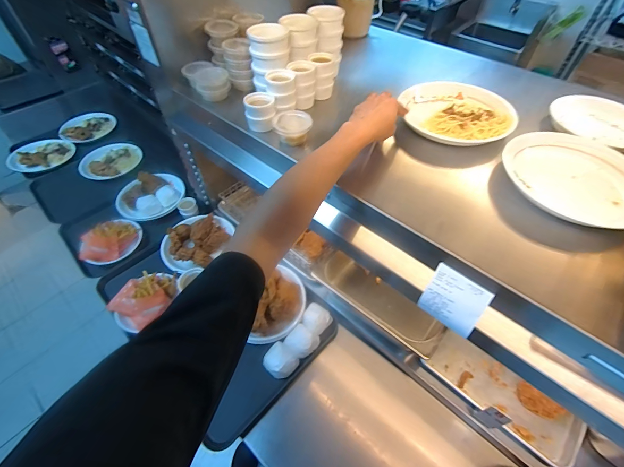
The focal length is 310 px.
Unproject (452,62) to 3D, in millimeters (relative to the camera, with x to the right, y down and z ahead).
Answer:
(365, -444, 815)

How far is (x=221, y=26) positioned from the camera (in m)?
0.711

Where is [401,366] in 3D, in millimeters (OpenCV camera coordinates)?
(222, 332, 782)

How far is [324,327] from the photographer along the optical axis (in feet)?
2.570

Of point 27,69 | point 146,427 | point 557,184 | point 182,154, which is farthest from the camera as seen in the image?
point 27,69

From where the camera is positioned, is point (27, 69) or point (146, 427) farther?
point (27, 69)

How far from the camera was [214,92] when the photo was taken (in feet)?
2.246

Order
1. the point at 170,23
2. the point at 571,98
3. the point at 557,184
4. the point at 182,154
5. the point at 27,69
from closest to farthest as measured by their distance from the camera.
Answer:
the point at 557,184
the point at 571,98
the point at 182,154
the point at 170,23
the point at 27,69

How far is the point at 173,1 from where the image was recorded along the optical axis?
49.82 inches

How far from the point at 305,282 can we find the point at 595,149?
64.6 cm

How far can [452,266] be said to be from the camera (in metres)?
0.457

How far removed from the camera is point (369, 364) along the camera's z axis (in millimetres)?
793

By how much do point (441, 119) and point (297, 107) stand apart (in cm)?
28.7

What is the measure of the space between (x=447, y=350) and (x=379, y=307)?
0.610 feet

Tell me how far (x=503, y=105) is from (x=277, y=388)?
30.25 inches

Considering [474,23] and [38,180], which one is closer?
[38,180]

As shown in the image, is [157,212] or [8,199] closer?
[157,212]

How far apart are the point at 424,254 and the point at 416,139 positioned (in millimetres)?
264

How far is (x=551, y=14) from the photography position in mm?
1785

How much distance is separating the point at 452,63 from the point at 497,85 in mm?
146

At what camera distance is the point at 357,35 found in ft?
3.069

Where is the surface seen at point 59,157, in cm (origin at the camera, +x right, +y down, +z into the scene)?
(-96.4, -29.1, 119.6)

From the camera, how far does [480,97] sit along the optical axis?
657 mm
